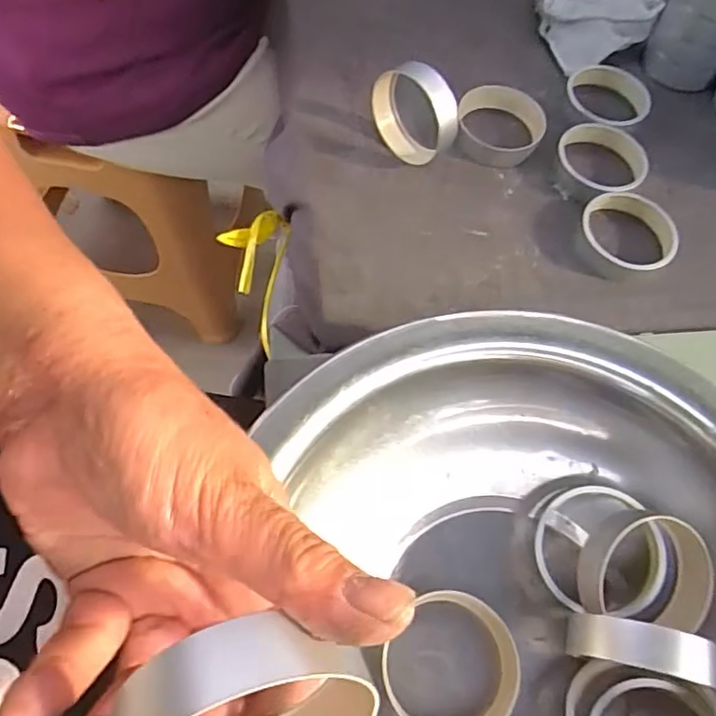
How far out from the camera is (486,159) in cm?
42.7

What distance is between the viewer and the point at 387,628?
138 millimetres

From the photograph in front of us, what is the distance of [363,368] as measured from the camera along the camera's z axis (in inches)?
11.67

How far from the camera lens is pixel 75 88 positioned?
584 mm

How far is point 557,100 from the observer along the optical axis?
0.457 m

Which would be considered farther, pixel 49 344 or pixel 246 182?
pixel 246 182

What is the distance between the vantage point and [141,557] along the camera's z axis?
0.198 metres

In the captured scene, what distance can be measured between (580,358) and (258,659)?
22.6 cm

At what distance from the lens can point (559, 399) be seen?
30.2 centimetres

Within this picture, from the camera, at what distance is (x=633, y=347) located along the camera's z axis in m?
0.304

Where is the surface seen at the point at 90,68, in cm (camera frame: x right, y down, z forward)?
(-25.5, -27.7, 56.5)

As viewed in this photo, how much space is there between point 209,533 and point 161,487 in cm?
1.8

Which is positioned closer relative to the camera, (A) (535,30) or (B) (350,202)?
(B) (350,202)

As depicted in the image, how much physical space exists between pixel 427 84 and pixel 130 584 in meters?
0.338

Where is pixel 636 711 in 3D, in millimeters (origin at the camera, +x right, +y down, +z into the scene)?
(139, 176, 294)

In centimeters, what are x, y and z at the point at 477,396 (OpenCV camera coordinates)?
(6.2, 2.0, 30.4)

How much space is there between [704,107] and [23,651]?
56.7 centimetres

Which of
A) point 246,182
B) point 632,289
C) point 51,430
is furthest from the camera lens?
point 246,182

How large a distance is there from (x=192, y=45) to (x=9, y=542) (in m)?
0.501

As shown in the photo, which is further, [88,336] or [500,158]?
[500,158]

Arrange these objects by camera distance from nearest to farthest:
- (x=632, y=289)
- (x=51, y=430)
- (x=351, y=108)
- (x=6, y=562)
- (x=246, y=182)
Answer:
1. (x=51, y=430)
2. (x=6, y=562)
3. (x=632, y=289)
4. (x=351, y=108)
5. (x=246, y=182)

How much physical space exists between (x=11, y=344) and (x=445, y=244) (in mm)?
284

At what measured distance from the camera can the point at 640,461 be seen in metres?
0.301
